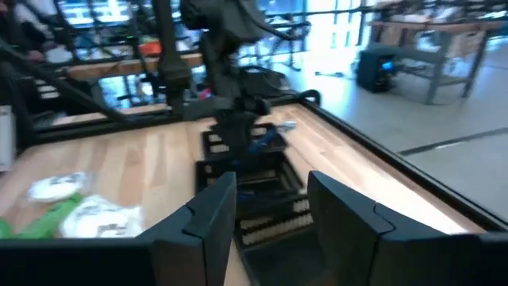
### What's the left-right separation from the fingertips to the green tube at (43, 227)?
a. left: 30.0 cm
b. right: 30.0 cm
a.

### In the end effector's frame, what's the up/down move from the current aim to the green tube at (43, 227)?
a. down: 17.8 cm
b. up: 17.8 cm
a.

### How far in the gripper's pointing direction does the green tube at (43, 227) lie beyond the fingertips?
a. 13.5 cm
b. 19.2 cm
b.

